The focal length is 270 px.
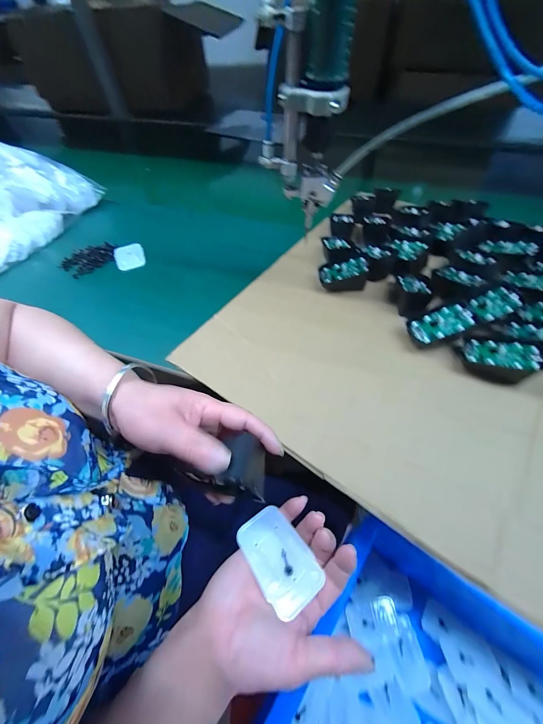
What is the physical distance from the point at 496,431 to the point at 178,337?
0.37 metres

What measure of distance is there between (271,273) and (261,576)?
1.231ft

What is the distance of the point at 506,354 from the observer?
29.1 cm

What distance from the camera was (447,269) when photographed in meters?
0.38

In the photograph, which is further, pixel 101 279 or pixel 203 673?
pixel 101 279

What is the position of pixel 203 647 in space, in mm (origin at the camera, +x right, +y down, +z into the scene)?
(-46, 191, 184)

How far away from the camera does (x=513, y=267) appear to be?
1.219 ft

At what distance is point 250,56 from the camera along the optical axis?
50.63 inches

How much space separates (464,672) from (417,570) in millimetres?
107

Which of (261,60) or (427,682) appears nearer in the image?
(427,682)

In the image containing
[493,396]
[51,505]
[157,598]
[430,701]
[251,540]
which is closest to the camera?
[51,505]

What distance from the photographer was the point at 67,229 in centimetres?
54.1

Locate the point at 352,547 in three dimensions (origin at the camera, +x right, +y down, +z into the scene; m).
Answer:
(0.060, 0.139, 0.205)

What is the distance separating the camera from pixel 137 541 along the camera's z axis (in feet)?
0.83

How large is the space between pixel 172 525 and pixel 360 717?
332mm

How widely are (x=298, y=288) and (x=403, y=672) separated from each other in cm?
52.2

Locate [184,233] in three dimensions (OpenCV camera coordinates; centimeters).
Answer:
(-16.7, -24.6, 52.7)

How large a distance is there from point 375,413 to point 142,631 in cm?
29.4

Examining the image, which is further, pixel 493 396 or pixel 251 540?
pixel 493 396

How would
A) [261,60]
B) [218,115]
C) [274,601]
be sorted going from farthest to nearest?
[261,60] → [218,115] → [274,601]

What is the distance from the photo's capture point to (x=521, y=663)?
34.2cm

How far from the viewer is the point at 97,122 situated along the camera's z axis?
3.121ft

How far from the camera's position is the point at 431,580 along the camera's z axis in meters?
0.38
